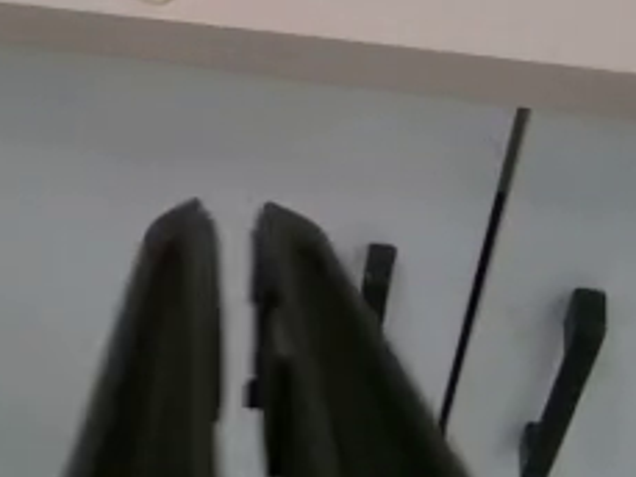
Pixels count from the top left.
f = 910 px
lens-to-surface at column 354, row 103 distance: 343 mm
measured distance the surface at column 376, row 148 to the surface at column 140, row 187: 103 mm
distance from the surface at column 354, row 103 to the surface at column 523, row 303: 115 mm
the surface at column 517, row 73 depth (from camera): 318 mm
